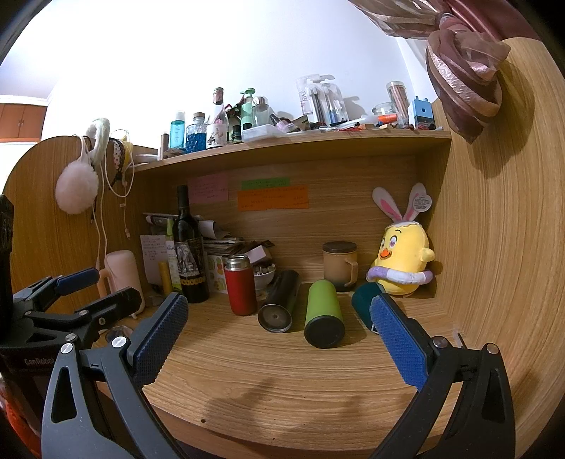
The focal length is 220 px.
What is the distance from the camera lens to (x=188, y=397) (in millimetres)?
214

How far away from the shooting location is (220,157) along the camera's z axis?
1.431 ft

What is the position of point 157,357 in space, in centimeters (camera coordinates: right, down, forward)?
(-5.1, 5.2, 7.1)

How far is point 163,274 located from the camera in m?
0.538

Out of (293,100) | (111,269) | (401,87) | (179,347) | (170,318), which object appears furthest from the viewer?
(293,100)

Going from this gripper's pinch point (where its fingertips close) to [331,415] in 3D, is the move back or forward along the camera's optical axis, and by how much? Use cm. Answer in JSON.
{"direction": "forward", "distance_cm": 5.5}

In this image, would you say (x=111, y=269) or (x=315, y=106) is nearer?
(x=111, y=269)

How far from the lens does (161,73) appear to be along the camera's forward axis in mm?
644

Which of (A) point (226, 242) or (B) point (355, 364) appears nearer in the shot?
(B) point (355, 364)

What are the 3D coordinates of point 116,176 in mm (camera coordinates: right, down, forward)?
(-411, -148, 429)

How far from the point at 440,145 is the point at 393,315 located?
1.478 ft

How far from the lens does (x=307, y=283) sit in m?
0.614

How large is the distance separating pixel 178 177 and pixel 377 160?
625 millimetres

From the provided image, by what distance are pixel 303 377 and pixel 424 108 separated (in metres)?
0.563

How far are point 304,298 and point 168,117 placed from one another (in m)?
0.789

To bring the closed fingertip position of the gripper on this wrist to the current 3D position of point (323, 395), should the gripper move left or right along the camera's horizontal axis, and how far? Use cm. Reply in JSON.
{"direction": "right", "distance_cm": 5.7}

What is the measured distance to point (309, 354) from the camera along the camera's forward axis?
1.024 ft

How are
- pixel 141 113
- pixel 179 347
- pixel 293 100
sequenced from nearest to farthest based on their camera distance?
pixel 179 347 < pixel 293 100 < pixel 141 113

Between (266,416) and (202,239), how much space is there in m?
0.434

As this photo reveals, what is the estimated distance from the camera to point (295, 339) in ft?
1.171

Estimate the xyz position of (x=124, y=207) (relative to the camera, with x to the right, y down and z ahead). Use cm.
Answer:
(-41.9, -7.5, 48.4)

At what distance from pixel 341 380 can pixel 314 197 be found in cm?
46.7

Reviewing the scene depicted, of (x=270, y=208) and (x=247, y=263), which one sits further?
(x=270, y=208)

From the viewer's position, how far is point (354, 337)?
338 millimetres

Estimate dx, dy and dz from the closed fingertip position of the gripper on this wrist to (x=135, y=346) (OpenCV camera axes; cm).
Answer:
(-5.6, 0.6, -6.6)

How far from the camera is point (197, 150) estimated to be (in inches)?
17.70

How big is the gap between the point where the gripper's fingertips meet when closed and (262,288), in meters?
0.469
